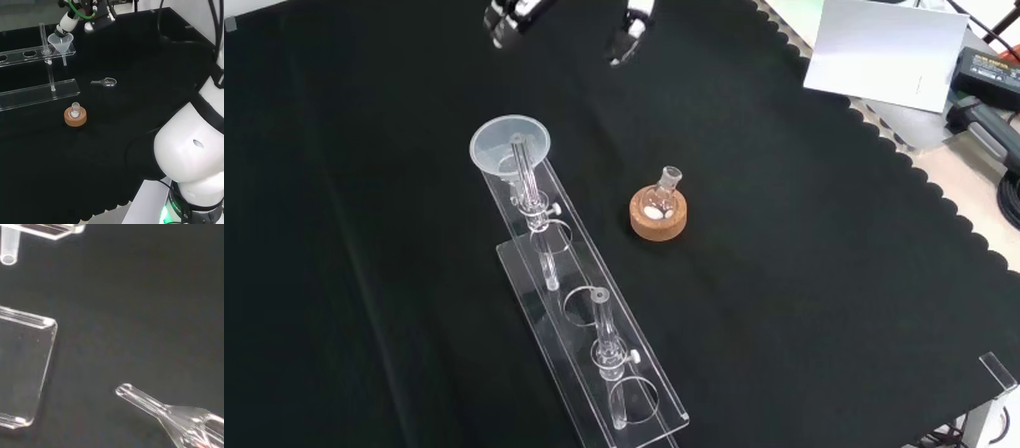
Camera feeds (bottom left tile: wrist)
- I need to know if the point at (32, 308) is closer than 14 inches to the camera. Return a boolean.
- False
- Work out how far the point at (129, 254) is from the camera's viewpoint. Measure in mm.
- 534 millimetres
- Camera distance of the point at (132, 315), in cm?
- 49.2 centimetres
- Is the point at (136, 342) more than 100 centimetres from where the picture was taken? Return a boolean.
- False
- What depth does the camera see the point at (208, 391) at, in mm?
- 466 millimetres
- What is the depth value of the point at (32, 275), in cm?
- 49.3 centimetres
